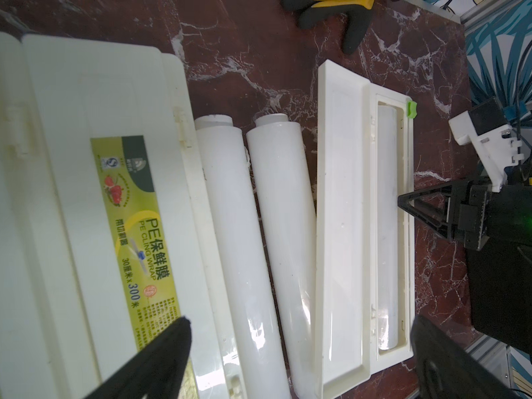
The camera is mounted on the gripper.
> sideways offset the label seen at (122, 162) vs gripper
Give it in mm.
Left by 124 mm
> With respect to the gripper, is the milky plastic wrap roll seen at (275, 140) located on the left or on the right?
Left
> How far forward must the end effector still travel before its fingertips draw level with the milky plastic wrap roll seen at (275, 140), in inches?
Approximately 7.2 in
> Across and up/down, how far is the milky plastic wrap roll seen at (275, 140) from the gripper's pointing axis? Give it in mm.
Left by 27 mm and up by 31 mm
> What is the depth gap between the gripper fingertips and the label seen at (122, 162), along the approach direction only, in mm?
Approximately 88 mm
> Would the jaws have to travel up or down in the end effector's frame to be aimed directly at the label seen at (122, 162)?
Up
